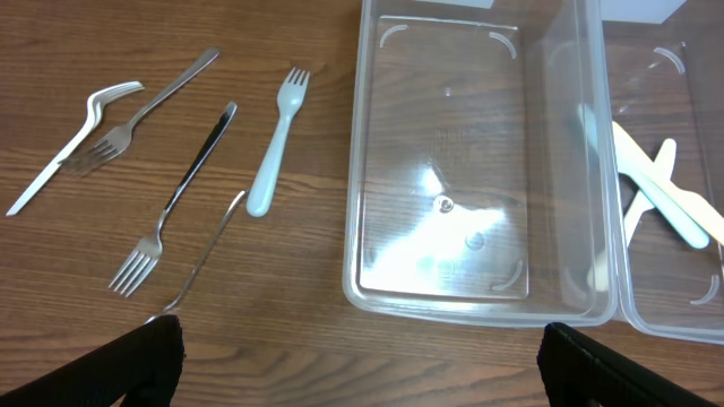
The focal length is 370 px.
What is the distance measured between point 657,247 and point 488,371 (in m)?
0.21

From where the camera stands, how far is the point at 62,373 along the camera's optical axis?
63 mm

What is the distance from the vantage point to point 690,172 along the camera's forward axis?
1.221 ft

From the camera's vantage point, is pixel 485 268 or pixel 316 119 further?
pixel 316 119

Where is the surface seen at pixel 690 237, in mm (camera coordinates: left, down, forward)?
(-310, 31, 344)

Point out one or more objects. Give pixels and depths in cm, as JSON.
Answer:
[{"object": "light blue plastic fork", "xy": [277, 140], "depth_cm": 36.0}, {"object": "white plastic utensil", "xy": [69, 147], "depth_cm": 34.9}]

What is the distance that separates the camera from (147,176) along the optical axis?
1.147ft

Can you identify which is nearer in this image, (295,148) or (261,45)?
(295,148)

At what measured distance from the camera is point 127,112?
364 millimetres

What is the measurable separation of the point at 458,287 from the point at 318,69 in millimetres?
260

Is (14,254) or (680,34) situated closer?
(14,254)

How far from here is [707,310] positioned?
341mm

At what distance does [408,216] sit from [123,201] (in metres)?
0.27

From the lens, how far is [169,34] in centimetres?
38.6

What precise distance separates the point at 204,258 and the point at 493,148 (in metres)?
0.30

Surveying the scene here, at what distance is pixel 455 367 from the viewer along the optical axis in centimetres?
32.1

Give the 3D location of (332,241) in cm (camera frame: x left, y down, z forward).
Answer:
(3.0, 3.4, 34.3)

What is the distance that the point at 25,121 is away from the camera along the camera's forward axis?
0.36m
